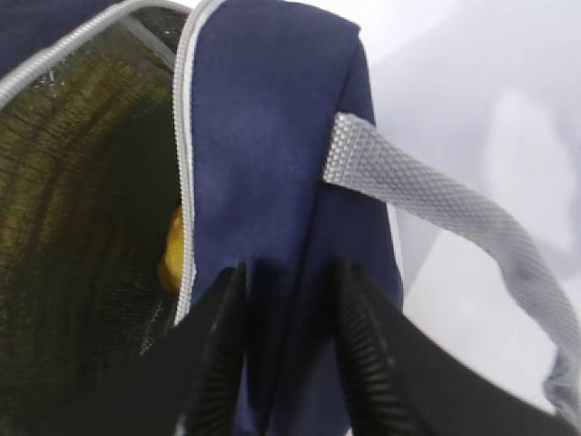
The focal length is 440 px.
How far does the camera sit from the spot at (120, 377)? Roughly is fine. Don't use digits.
Answer: Seven centimetres
Guess how far the spot at (288, 296) is from the lens. Roughly is fine. Don't use digits.
Answer: Eleven centimetres
The spot at (343, 226) or the spot at (448, 169), which one's closer?
Answer: The spot at (343, 226)
